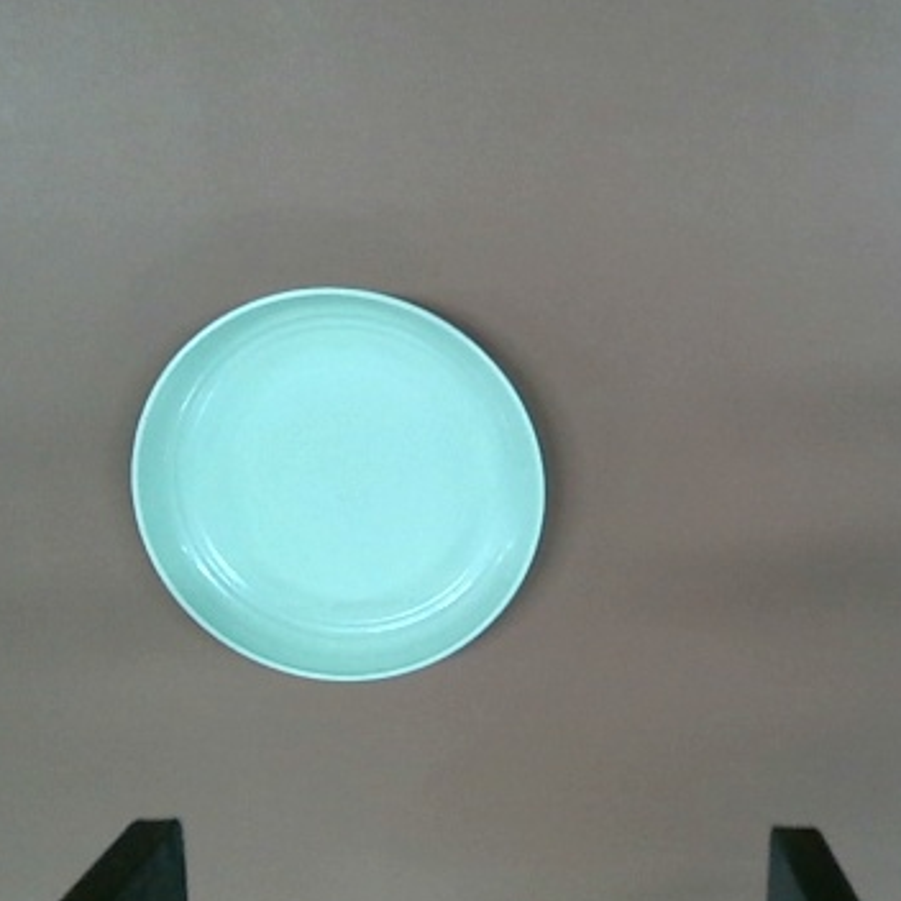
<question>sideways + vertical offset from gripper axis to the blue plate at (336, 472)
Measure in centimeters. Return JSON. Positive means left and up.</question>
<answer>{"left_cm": 9.4, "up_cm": 2.8}</answer>
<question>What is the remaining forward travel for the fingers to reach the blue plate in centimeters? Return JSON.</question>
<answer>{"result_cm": 34.2}</answer>
